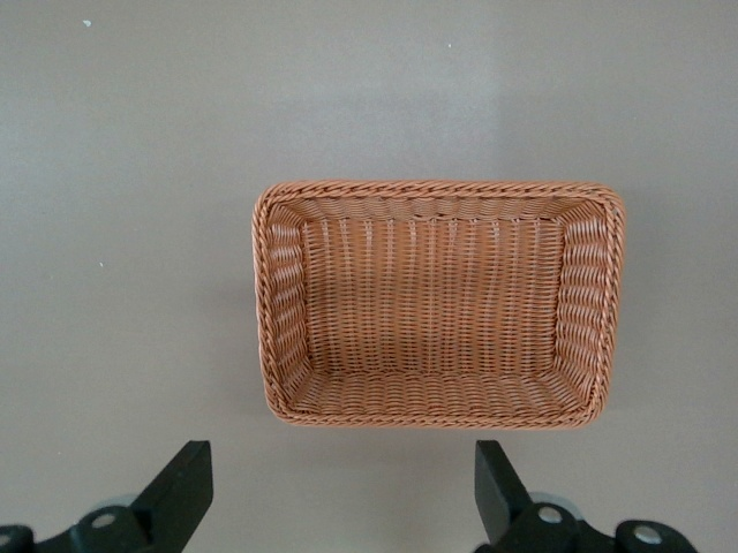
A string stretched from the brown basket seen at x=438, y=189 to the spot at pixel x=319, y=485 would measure 0.37 meters.
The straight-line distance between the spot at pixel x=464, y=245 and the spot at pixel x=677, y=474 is 0.37 meters.
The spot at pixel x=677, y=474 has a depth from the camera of 0.52 meters.
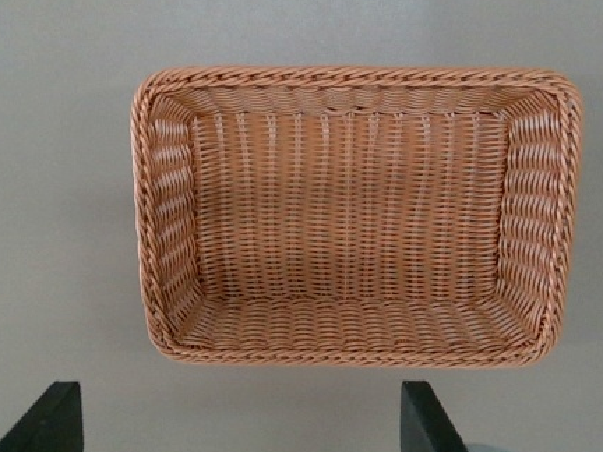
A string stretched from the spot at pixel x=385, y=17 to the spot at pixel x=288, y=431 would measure 0.40 meters.
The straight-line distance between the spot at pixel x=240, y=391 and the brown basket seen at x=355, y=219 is 0.20 meters.
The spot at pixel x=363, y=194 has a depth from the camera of 0.48 meters.
